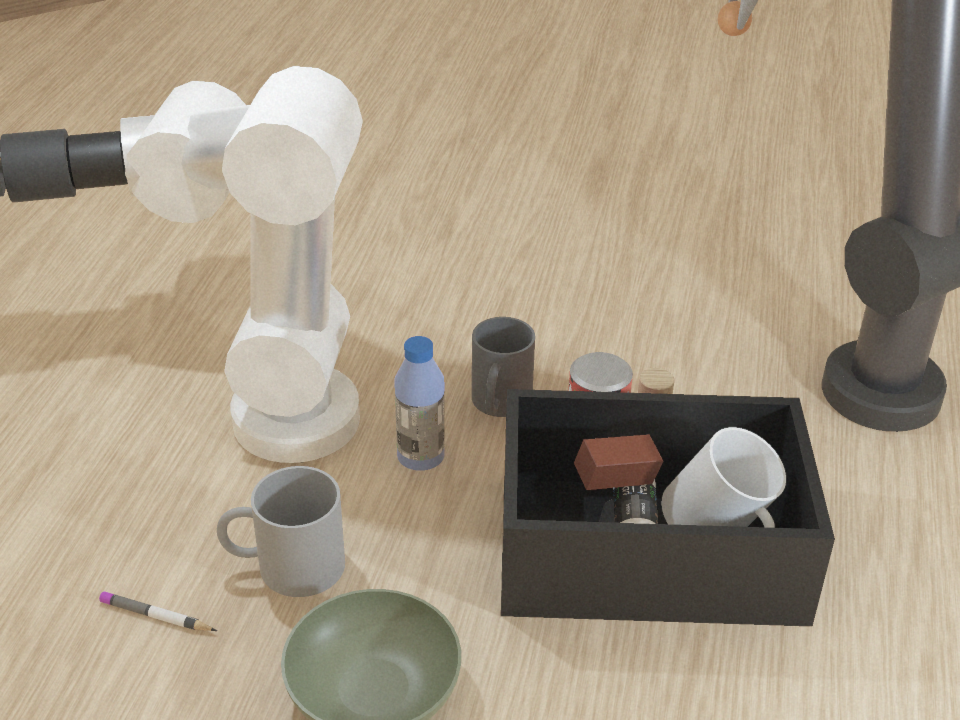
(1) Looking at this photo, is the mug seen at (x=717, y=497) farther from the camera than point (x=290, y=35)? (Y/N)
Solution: N.
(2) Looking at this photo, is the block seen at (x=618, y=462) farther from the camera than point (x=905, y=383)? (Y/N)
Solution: N.
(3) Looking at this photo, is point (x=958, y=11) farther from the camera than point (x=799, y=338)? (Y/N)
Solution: N.
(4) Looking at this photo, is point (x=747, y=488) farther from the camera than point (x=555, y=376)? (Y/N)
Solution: N.
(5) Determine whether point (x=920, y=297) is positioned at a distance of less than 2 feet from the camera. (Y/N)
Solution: N.
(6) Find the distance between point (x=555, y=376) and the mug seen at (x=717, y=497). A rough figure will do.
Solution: 1 foot.
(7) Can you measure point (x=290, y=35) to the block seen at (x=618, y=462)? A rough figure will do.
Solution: 4 feet.
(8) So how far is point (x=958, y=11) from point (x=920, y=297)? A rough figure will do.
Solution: 1 foot.
